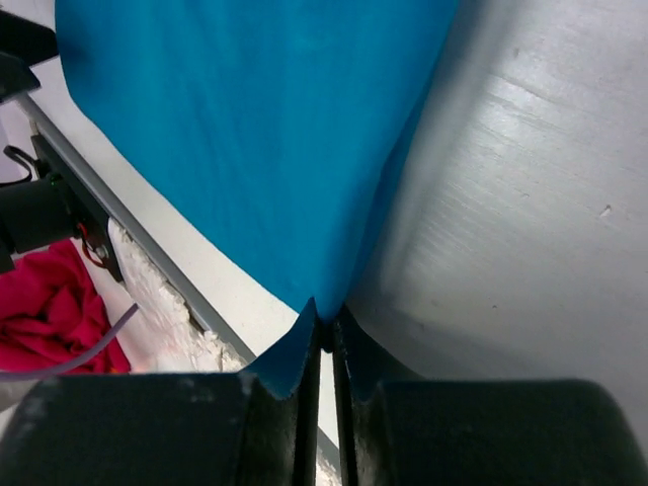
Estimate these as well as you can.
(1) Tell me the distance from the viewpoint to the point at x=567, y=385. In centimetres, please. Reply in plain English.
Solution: Its depth is about 3.4 centimeters.
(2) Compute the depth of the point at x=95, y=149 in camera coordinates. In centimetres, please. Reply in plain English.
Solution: Looks like 31.3 centimeters.
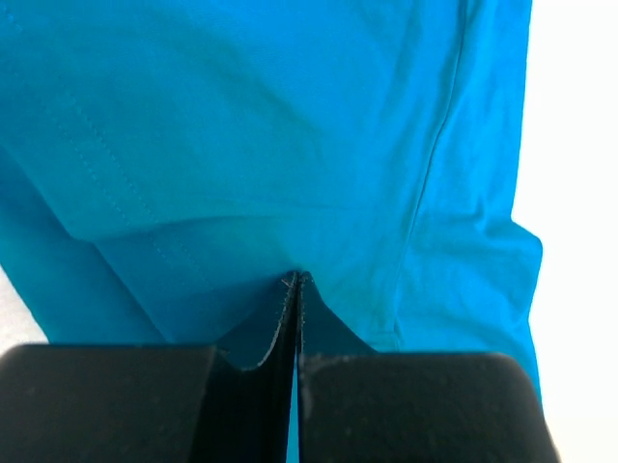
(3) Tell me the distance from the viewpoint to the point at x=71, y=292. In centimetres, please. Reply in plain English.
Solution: Its depth is about 11.9 centimeters.
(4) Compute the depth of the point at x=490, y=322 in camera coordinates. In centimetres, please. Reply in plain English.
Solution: Looks like 19.9 centimeters.
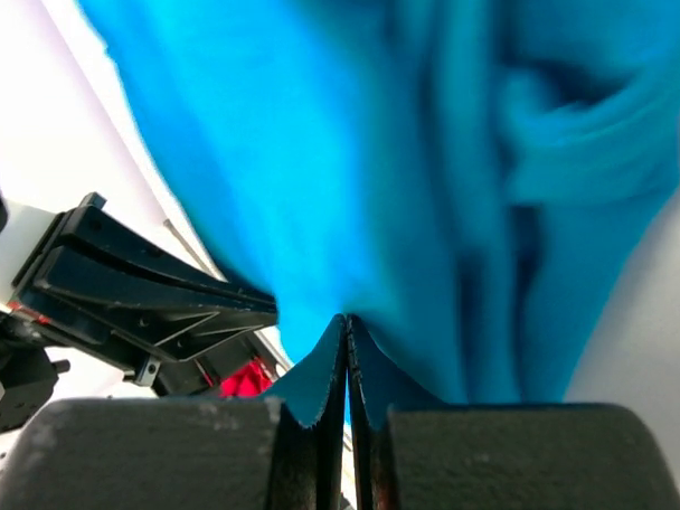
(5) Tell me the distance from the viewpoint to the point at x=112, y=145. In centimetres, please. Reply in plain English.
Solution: Its depth is about 68.3 centimeters.
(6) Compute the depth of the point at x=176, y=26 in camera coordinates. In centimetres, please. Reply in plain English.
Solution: Looks like 13.0 centimeters.
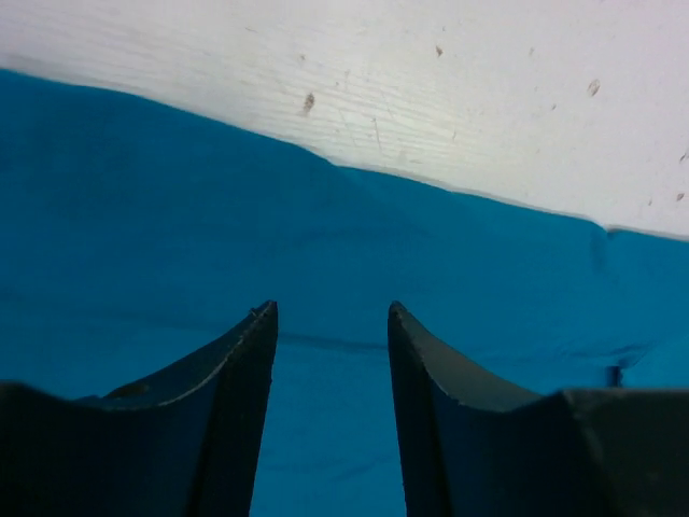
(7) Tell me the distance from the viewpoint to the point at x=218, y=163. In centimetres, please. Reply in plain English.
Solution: Its depth is about 19.9 centimeters.
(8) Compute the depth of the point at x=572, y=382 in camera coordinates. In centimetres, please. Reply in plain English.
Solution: Looks like 30.7 centimeters.
